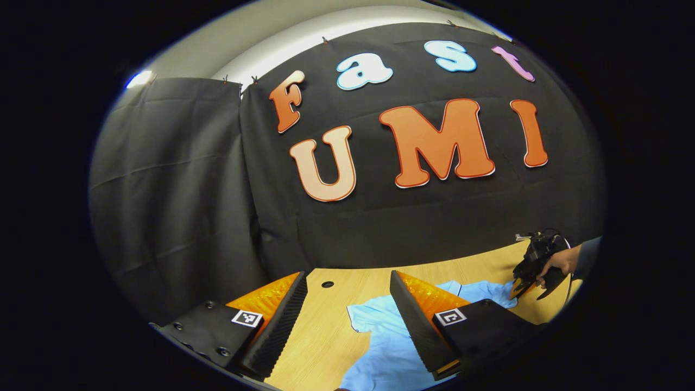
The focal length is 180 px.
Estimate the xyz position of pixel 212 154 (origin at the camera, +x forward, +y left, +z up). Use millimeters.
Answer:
(695, 716, 274)

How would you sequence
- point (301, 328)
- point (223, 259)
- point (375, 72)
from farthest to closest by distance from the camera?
point (223, 259), point (375, 72), point (301, 328)

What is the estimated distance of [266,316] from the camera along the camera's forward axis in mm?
70

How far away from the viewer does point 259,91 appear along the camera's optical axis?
0.727 meters

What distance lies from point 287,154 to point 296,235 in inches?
17.72

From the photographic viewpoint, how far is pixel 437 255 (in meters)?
0.604

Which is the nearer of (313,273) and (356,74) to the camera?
(356,74)

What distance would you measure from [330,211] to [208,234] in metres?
0.622

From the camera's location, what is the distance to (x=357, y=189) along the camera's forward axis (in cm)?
64.9

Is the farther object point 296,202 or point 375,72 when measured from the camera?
point 296,202

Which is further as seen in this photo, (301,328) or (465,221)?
(465,221)

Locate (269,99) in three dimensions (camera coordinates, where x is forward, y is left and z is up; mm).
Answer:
(716, 411, 606)

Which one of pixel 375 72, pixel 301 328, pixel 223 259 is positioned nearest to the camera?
pixel 301 328

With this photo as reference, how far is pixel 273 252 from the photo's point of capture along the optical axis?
2.644 feet

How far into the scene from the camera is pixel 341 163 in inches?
25.11

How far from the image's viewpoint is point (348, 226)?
0.716 metres

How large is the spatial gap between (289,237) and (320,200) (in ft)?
0.895

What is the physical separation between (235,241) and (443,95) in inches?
44.37

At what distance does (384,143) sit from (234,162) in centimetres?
79.0

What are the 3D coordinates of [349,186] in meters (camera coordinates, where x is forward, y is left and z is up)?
(0.652, -0.010, 0.056)

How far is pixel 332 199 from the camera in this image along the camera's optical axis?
0.704m

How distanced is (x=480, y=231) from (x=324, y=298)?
0.659 meters

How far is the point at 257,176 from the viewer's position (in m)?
0.821
